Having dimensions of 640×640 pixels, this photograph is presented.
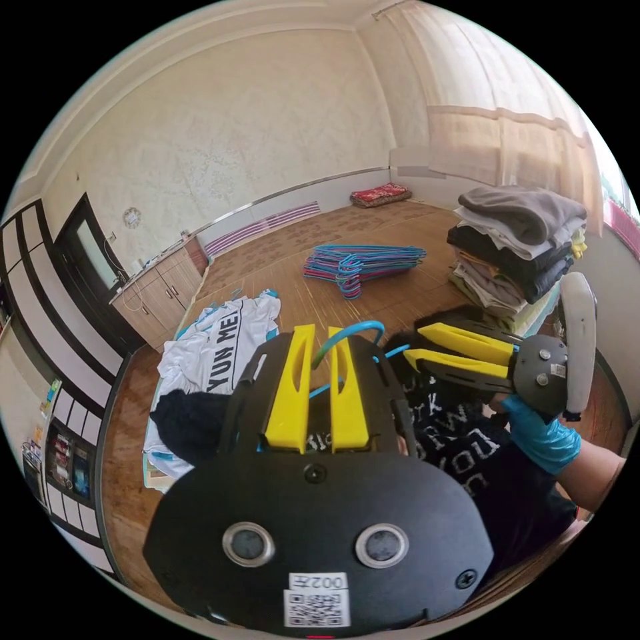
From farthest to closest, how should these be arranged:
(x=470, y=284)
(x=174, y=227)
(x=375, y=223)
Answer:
(x=174, y=227), (x=375, y=223), (x=470, y=284)

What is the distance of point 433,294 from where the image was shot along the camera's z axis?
0.556 m

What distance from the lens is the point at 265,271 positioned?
103.4cm

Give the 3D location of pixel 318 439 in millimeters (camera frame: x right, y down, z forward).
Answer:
(-10, 215, 317)

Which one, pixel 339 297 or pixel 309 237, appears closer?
pixel 339 297

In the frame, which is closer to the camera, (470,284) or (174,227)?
(470,284)

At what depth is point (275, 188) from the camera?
1543 millimetres

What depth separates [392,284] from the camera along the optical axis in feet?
2.119

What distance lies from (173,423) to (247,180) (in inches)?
78.03

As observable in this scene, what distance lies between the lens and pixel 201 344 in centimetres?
66.9

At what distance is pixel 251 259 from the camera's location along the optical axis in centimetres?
129.7

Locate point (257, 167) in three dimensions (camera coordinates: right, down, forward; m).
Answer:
(-0.630, -1.502, 1.361)

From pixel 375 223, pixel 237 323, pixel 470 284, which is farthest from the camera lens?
pixel 375 223

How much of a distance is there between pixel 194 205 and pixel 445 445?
229.7 centimetres

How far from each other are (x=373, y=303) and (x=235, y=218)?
5.767ft

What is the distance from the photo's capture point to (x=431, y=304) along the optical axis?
0.527 metres

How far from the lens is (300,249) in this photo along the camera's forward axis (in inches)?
44.86

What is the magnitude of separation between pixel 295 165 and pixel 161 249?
5.392 feet

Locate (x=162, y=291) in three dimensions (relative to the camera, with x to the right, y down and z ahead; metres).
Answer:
(-1.526, -0.313, 1.375)

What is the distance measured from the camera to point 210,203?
55.72 inches

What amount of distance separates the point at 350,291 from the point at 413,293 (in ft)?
0.695

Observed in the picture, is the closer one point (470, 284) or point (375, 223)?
point (470, 284)

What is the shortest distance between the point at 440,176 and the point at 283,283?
167.4cm
